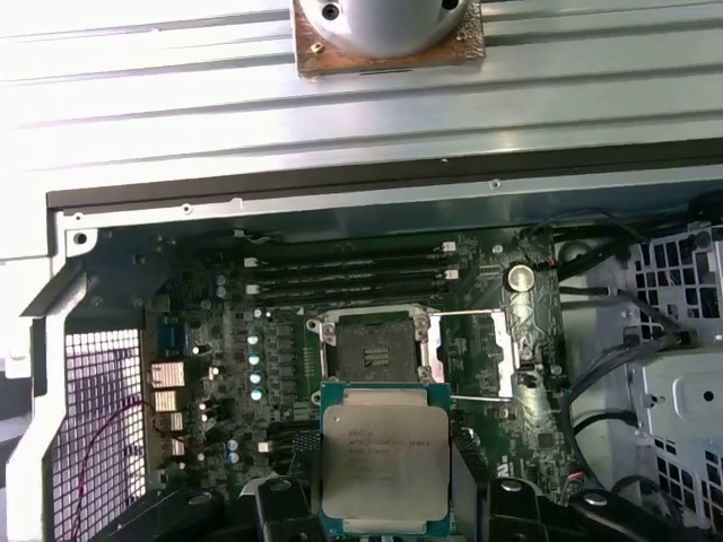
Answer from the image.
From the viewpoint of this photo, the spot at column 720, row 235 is 26.6 cm away.
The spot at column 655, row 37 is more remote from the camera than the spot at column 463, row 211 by 8.6 cm.
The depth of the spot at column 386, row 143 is 37.3 cm.
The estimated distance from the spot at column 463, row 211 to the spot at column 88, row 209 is 20.8 cm.
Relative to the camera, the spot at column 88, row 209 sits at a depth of 20.1 cm.
